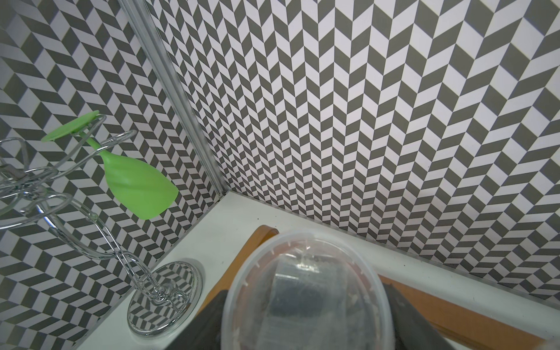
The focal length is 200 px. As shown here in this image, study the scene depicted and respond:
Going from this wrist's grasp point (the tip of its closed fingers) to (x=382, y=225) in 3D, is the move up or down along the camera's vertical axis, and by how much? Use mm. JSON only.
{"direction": "down", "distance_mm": 41}

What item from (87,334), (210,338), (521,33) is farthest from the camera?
(87,334)

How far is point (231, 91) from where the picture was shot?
0.404 meters

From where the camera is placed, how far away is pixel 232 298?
0.081 metres

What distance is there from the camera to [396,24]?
0.235m

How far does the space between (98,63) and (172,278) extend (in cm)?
42.2

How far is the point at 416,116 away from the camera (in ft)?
0.935

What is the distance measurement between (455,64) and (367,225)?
32.4cm

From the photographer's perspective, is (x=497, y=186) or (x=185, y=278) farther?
(x=185, y=278)

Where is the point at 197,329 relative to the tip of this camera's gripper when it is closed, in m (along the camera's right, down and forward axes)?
(-0.038, -0.002, -0.025)

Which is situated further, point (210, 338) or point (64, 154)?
point (64, 154)

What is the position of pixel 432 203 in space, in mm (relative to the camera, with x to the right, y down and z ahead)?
(258, 36, 354)

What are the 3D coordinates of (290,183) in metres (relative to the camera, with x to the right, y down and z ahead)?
(0.003, 0.006, 0.498)

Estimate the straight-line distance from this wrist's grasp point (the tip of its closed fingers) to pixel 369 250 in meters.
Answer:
0.437

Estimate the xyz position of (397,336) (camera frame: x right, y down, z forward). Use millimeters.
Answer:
(41, 55, 74)

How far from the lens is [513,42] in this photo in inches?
7.99

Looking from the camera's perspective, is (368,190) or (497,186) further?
(368,190)

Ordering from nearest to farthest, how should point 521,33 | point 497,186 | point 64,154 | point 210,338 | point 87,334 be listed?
point 210,338 → point 521,33 → point 497,186 → point 64,154 → point 87,334

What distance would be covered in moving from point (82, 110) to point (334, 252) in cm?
49.7

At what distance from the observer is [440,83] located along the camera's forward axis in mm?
250

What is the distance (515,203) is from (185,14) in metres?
0.607

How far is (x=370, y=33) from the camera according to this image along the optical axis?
0.250m

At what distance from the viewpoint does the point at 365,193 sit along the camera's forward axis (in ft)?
1.348

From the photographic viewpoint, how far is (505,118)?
0.795 ft

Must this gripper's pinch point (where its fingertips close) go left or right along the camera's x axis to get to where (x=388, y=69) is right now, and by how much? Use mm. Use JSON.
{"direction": "right", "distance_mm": 129}

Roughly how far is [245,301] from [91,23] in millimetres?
499

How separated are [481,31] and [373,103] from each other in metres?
0.125
